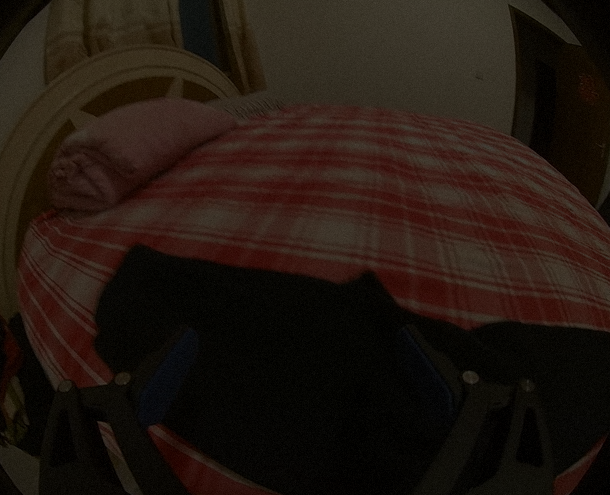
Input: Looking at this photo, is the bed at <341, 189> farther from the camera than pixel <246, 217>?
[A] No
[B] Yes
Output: [B]
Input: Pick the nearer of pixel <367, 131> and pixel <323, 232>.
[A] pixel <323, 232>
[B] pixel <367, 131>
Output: [A]
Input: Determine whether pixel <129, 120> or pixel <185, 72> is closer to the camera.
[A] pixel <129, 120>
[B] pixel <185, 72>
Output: [A]
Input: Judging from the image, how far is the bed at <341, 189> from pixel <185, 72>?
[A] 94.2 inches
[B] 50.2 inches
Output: [B]
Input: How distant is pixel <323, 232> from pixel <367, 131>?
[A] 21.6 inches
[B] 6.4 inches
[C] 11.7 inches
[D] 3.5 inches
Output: [A]
